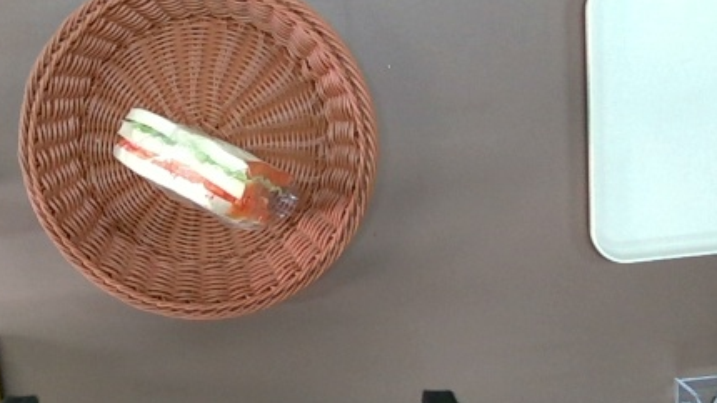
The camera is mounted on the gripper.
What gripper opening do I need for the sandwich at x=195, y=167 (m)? 0.051 m.
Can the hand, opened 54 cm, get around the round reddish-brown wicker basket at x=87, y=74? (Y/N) Y.
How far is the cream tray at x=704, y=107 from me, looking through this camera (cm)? 57.4 cm.
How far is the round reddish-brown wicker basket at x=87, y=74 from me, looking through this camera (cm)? 55.6 cm.
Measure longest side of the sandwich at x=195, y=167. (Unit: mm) 157 mm.
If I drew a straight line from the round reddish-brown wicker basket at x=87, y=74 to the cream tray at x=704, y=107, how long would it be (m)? 0.546 m.
